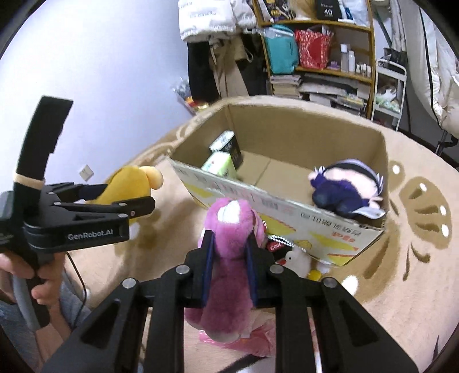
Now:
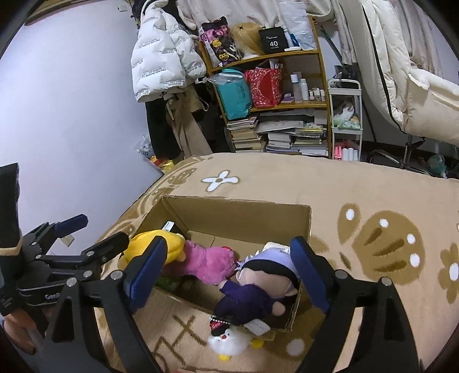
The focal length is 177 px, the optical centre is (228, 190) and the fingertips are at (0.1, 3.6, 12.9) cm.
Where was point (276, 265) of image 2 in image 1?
[363, 169]
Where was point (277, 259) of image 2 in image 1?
[362, 166]
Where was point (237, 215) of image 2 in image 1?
[305, 133]
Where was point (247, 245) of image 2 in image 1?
[306, 172]
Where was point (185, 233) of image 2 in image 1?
[239, 151]
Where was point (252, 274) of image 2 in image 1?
[340, 173]
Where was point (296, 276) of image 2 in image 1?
[379, 185]
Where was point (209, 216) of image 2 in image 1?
[273, 130]
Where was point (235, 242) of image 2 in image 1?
[293, 165]
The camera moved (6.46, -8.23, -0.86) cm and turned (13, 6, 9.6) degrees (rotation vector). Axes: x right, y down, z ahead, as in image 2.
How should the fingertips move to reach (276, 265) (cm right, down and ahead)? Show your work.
Same point in image 1: (363, 169)
Lens distortion: too large to triangulate
Depth by eye ≈ 15.9 cm
Right of the camera ≈ 4.7 cm
Down from the camera ≈ 7.4 cm
Offset = (right, down, depth) − fingertips = (4.7, 7.4, 15.9) − (0.1, 3.6, 12.9) = (4.6, 3.8, 3.0) cm
Between the fingers? no
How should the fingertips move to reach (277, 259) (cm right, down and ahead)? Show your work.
Same point in image 1: (362, 166)
Lens distortion: too large to triangulate
Depth by eye ≈ 16.5 cm
Right of the camera ≈ 4.9 cm
Down from the camera ≈ 7.0 cm
Offset = (right, down, depth) − fingertips = (4.9, 7.0, 16.5) − (0.1, 3.6, 12.9) = (4.8, 3.4, 3.6) cm
Between the fingers? no
